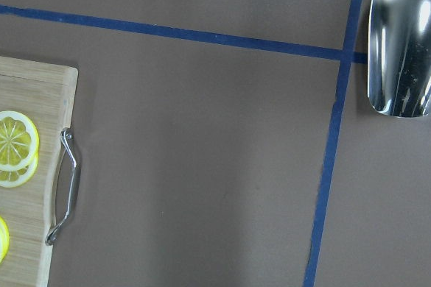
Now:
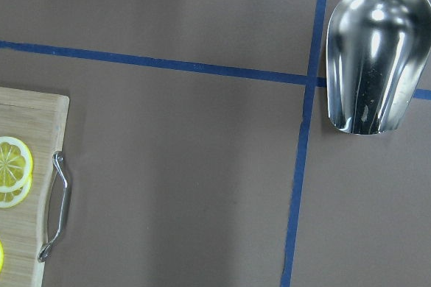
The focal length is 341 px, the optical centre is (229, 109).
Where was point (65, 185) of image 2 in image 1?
[74, 165]
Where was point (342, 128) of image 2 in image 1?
[382, 110]
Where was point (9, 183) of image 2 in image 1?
[13, 161]
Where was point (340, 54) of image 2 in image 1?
[384, 27]
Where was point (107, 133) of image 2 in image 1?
[120, 110]
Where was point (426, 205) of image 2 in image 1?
out of view
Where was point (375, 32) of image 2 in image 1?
[424, 1]
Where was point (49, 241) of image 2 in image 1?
[57, 223]
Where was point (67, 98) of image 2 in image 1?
[75, 70]
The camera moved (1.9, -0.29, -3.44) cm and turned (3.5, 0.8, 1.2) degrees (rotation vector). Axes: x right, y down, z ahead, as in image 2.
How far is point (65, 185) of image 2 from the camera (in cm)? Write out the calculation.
Match in image 1: (74, 165)
Lens distortion: small
Without the rotation = (74, 165) rotated by (-3.5, -0.8, -1.2) degrees = (68, 190)
Parallax in y = 190 - 185 = 5 px, too small to triangulate
Estimated depth ≈ 37.3 cm
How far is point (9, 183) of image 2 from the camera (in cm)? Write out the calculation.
Match in image 1: (13, 161)
Lens distortion: small
Without the rotation = (13, 161) rotated by (-3.5, -0.8, -1.2) degrees = (5, 188)
Parallax in y = 188 - 183 = 5 px, too small to triangulate
Estimated depth ≈ 36.0 cm
